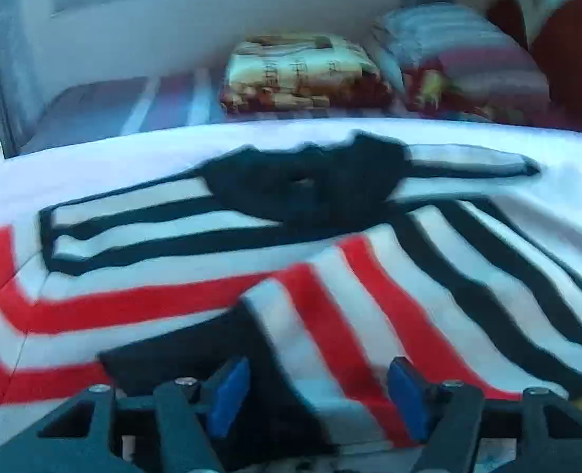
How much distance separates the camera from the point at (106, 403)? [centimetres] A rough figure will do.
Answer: Somewhere near 8 cm.
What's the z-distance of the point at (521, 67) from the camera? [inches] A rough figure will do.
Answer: About 41 in from the camera.
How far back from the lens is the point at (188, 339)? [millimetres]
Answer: Close to 157 mm.
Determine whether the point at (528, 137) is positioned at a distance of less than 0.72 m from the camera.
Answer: yes
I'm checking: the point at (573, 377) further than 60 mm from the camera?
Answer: yes
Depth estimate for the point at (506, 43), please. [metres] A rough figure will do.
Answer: That's 1.06 m.
